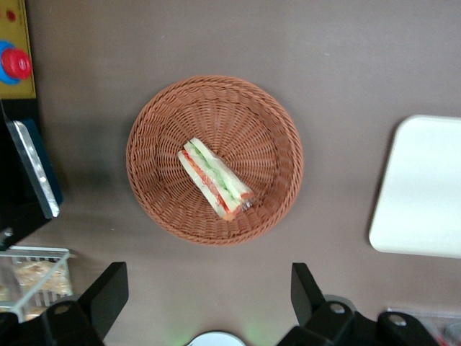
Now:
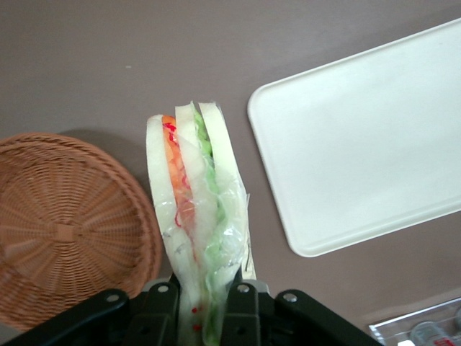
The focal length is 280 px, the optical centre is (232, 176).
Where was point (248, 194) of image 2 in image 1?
[359, 189]
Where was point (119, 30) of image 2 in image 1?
[336, 22]
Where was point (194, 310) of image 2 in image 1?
moved
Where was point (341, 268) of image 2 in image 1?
[390, 264]
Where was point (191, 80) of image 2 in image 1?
[368, 87]
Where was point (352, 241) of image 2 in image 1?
[410, 249]
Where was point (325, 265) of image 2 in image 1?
[381, 258]
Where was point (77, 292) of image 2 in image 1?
[199, 208]
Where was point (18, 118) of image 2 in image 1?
[219, 56]
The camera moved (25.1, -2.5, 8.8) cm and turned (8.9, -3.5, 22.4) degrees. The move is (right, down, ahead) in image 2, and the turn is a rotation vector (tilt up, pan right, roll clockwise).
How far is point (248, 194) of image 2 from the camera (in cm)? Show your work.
Match in image 1: (359, 189)
Lens distortion: small
With the camera's turn undone = (359, 189) rotated by (-8.9, 3.5, -22.4) degrees = (384, 178)
Disparity in x = 384 - 248 = 136 px
Pixels from centre = 384 - 232 = 152 px
Depth = (focal length * move right - pixels from centre * move ahead) / disparity = (280 * 25.1 - 152 * 8.8) / 136 = (7028 - 1337.6) / 136 = 5690.4 / 136 = 41.8 cm
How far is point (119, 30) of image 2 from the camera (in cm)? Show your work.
Match in image 1: (336, 22)
Lens distortion: small
With the camera's turn undone = (336, 22) rotated by (-8.9, 3.5, -22.4) degrees = (291, 43)
Disparity in x = 291 - 119 = 172 px
Pixels from centre = 291 - 232 = 59 px
Depth = (focal length * move right - pixels from centre * move ahead) / disparity = (280 * 25.1 - 59 * 8.8) / 172 = (7028 - 519.2) / 172 = 6508.8 / 172 = 37.8 cm
